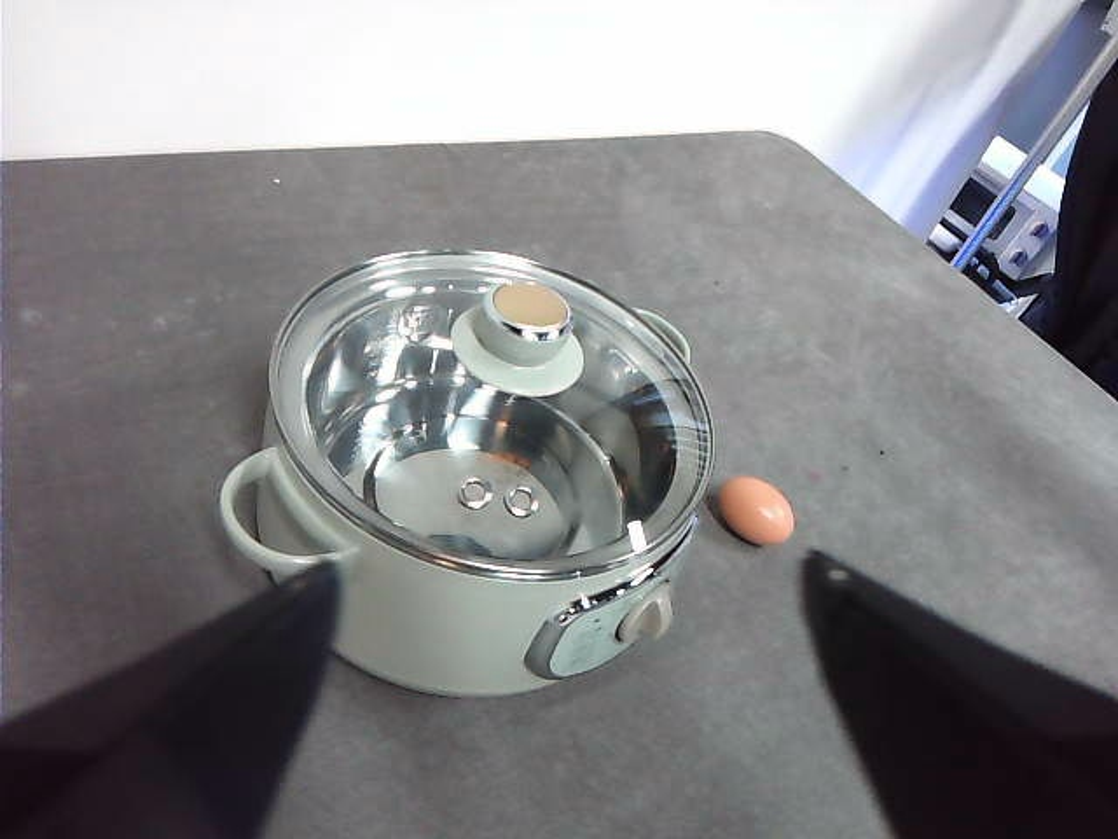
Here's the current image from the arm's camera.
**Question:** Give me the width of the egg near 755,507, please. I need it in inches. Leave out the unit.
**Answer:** 2.3

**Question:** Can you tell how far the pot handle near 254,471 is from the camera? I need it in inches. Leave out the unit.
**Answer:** 14.6

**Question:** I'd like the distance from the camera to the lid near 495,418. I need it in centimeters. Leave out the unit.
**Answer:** 55.6

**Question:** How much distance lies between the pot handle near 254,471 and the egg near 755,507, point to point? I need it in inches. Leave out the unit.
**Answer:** 13.7

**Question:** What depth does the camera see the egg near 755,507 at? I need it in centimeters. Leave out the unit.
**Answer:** 57.3

